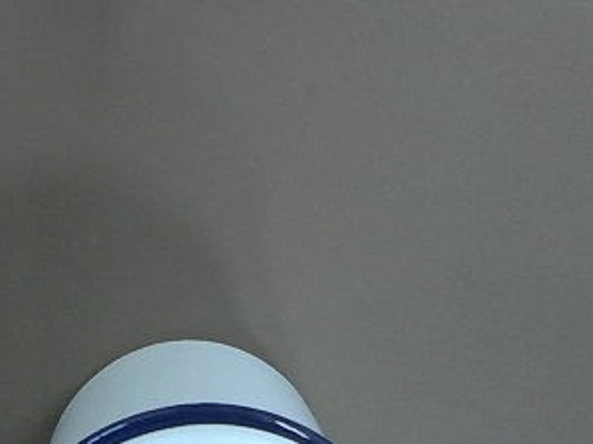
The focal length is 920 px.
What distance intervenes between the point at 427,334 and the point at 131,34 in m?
0.149

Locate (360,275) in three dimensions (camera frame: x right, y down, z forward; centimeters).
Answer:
(2.2, 1.8, 33.2)

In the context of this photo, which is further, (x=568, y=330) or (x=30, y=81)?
(x=568, y=330)

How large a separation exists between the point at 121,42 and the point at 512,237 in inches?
6.10

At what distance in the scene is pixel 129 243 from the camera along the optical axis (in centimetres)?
31.7

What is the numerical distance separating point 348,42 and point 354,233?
68 mm

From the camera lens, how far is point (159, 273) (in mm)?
320

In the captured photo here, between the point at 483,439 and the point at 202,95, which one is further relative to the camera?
the point at 483,439

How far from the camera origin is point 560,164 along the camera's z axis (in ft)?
1.112

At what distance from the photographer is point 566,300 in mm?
345

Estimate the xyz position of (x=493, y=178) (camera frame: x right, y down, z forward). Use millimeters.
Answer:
(69, -16, 336)

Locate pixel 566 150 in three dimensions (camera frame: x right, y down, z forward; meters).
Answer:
(0.096, -0.026, 0.339)

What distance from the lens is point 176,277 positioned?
0.321m

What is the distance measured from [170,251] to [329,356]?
6.7 centimetres

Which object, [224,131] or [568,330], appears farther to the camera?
[568,330]

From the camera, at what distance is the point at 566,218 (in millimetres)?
342

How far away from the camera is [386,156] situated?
1.079ft

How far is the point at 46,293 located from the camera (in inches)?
12.38

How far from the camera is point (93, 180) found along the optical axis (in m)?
0.313

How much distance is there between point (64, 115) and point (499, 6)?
158 mm

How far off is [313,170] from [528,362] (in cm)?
10.4
